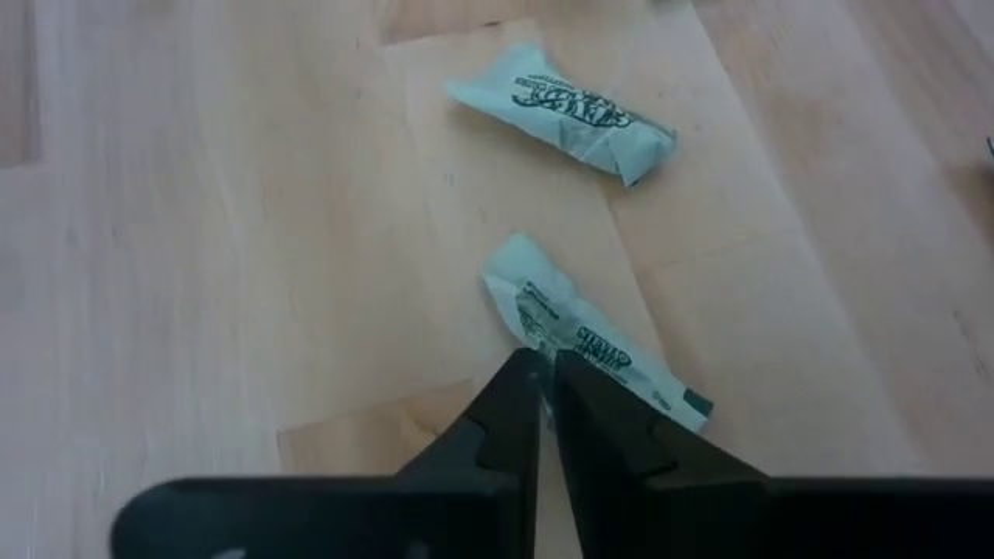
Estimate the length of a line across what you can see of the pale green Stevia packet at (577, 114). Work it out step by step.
Physical size ≈ 5.1 cm
Edges: (490, 70), (664, 159)
Size in the image = √((664 - 490)² + (159 - 70)²) = 195 px
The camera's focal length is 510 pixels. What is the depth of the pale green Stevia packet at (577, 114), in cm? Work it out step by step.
Depth = focal length × physical size / size in the image = 510 × 5.1 / 195 = 13.3 cm
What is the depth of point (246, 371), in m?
0.110
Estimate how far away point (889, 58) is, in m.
0.141
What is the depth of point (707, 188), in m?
0.127
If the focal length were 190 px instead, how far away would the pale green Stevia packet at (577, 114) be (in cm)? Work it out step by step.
Depth = focal length × physical size / size in the image = 190 × 5.1 / 195 = 5.0 cm
